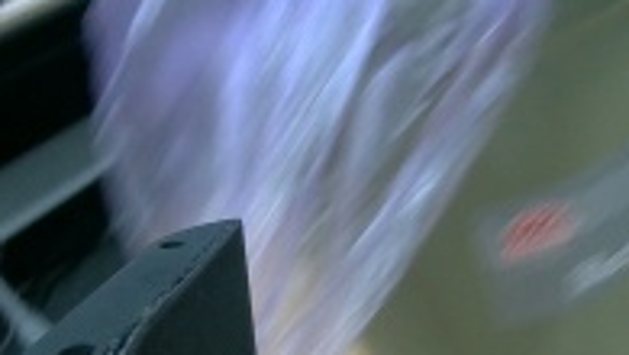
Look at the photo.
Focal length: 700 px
For this image, determine the depth of the point at (466, 217). (in centimetres) Just the number. -> 22.2
I'm trying to tell which is farther from the camera, the green bucket at (549, 237) or the point at (24, 295). -> point at (24, 295)
Which is the more distant of the point at (469, 179) and the point at (556, 340)? -> point at (556, 340)
Is the point at (482, 159) set back farther from the camera than the point at (37, 91)? Return a boolean. -> False
